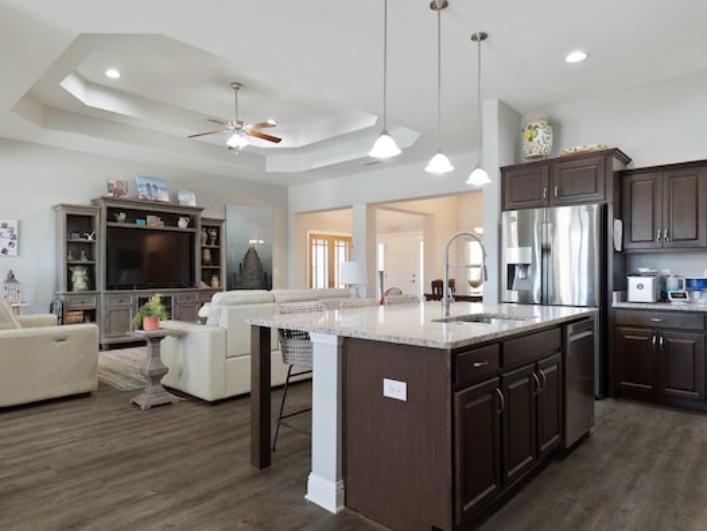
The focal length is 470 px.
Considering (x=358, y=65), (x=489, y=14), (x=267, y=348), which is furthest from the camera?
(x=358, y=65)

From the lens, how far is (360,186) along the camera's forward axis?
851 cm

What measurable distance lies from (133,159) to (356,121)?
3498 mm

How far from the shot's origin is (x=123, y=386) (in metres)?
4.46

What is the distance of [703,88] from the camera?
4430mm

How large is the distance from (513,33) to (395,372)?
9.36ft

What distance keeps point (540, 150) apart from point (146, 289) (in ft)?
18.4

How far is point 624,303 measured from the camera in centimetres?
434

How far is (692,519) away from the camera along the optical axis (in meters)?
2.32

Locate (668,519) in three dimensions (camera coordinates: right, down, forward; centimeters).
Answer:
(149, 120, 231)

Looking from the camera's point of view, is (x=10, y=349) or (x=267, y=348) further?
(x=10, y=349)

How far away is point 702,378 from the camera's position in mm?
3954

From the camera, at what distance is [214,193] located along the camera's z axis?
827 cm

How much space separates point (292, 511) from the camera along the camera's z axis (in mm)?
2252

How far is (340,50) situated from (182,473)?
328 cm

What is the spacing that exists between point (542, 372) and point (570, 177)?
8.21 ft

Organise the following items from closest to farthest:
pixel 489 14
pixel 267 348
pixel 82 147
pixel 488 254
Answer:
pixel 267 348 < pixel 489 14 < pixel 488 254 < pixel 82 147

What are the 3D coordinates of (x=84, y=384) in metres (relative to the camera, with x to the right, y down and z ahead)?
(-2.40, 1.06, 4.01)

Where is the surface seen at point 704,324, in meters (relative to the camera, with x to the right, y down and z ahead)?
(2.80, 0.47, 3.93)

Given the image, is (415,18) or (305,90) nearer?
(415,18)

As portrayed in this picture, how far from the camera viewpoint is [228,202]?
27.8 ft

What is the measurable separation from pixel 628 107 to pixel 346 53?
2.88m

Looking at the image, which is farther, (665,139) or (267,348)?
(665,139)
